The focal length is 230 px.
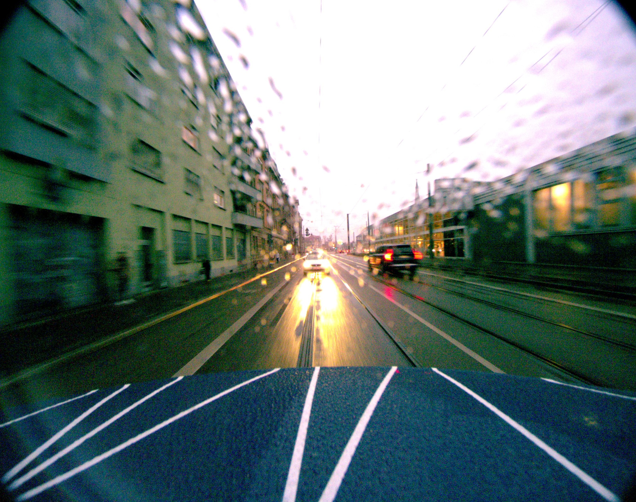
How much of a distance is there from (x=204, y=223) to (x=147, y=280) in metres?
5.24

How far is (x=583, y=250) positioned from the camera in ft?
37.0

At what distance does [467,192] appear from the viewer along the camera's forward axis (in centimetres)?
1818

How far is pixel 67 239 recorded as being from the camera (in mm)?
6599

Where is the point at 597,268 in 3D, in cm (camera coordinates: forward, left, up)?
(1075, -1313, -81)

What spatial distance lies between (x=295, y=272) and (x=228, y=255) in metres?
5.43

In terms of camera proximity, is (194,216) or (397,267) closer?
(397,267)

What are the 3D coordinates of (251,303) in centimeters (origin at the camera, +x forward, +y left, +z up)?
(777, 230, -180)

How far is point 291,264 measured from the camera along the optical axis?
29854mm

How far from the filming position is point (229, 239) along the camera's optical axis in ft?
60.4

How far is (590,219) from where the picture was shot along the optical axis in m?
11.1

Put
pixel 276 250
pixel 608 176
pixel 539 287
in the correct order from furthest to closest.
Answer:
1. pixel 276 250
2. pixel 608 176
3. pixel 539 287

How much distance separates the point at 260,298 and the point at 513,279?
1115cm

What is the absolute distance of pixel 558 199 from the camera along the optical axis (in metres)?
12.5

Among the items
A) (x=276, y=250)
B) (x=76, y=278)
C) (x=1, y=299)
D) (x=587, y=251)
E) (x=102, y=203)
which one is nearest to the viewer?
(x=1, y=299)

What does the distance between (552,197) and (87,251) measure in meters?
21.3

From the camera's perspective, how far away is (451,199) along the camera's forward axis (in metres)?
18.3

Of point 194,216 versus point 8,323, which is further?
point 194,216

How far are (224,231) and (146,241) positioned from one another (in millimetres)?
7174

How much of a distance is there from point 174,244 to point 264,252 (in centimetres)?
1788

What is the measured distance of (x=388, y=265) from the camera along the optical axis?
37.3 ft

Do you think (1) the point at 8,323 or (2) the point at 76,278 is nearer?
(1) the point at 8,323

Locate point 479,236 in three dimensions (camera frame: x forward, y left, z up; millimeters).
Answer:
(18469, -13073, 1128)
